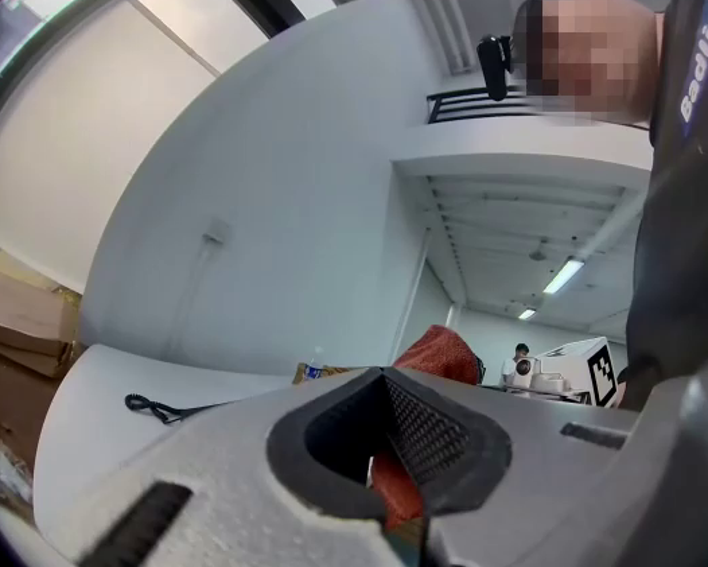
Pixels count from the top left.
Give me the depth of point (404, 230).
1.847 m
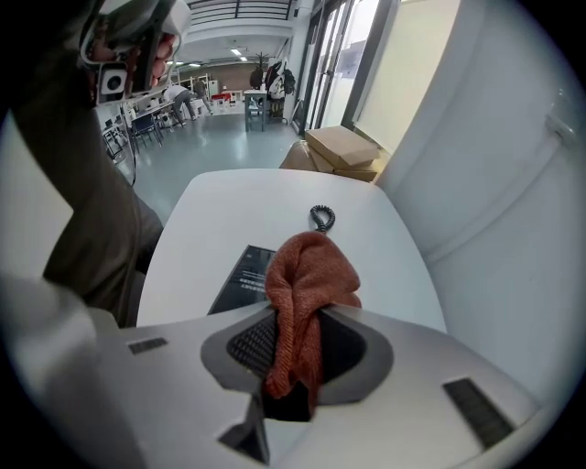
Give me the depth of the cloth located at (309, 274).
0.103 m
